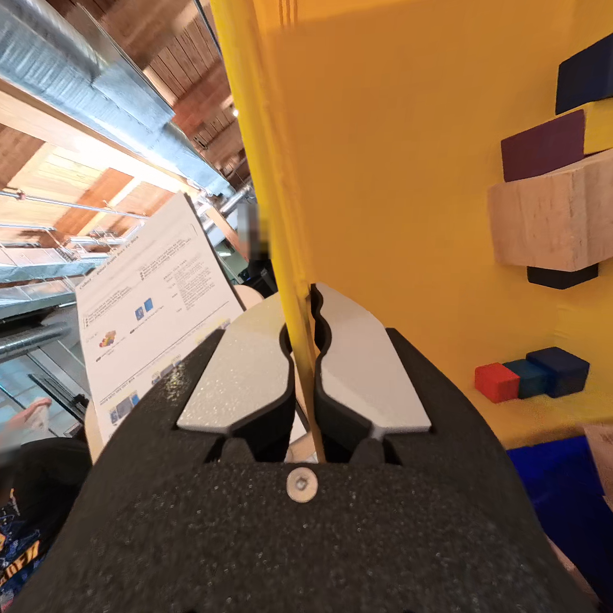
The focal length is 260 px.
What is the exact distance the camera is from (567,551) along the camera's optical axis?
0.18 metres

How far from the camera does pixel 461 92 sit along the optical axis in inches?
6.05

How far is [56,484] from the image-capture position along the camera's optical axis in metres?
0.96

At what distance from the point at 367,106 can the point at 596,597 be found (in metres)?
0.33

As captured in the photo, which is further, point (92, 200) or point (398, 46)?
point (92, 200)

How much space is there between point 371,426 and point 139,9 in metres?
3.46

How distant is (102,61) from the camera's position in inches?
63.65

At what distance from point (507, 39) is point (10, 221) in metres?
4.96

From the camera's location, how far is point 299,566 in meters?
0.04

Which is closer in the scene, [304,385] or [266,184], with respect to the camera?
[266,184]

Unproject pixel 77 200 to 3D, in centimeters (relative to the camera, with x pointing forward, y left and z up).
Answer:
(361.2, 321.7, 149.1)

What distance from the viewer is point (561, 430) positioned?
0.16 meters

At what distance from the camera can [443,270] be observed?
0.18m

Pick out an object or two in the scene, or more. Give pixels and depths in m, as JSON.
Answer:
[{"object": "large wooden cube", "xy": [550, 219], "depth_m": 0.140}, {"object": "yellow box", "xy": [398, 166], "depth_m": 0.162}, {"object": "blue box", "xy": [570, 491], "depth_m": 0.159}, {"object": "printed instruction sheet", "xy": [149, 298], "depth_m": 0.403}]

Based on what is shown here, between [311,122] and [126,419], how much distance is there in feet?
0.56

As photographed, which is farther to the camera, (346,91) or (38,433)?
(38,433)

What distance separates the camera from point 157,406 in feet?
0.22

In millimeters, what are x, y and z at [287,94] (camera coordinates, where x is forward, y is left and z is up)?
(150, 11, 124)
